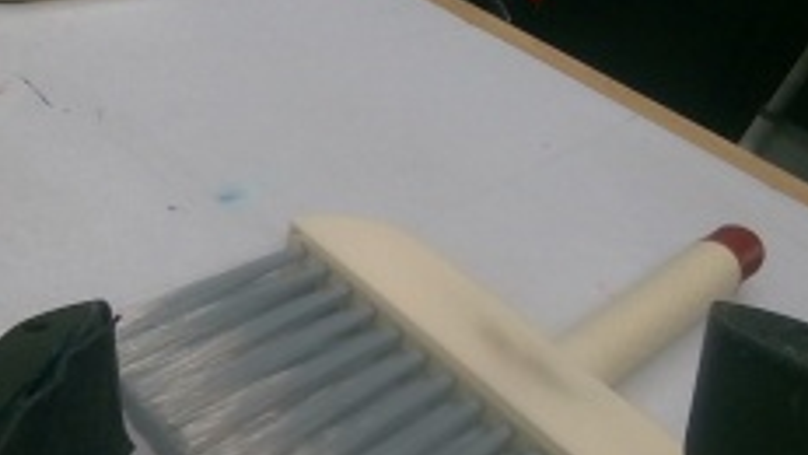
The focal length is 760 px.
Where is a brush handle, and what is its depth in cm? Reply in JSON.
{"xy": [659, 309], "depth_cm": 24.1}
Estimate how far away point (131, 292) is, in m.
0.210
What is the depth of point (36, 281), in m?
0.204
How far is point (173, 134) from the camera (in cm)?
28.0
